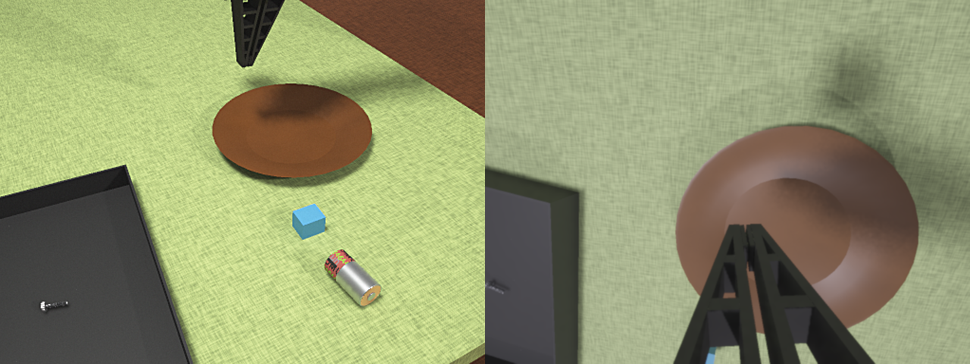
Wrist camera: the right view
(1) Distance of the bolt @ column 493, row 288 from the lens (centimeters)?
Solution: The depth is 24.7 centimeters.
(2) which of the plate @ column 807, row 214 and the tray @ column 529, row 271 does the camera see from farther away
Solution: I'd go with the tray.
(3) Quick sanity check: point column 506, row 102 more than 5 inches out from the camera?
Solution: Yes.
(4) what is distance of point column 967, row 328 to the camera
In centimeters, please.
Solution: Maybe 19.4 centimeters.
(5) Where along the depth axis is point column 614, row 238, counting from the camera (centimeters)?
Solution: 21.8 centimeters or so.
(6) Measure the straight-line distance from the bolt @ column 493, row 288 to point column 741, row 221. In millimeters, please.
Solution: Around 308 millimeters.
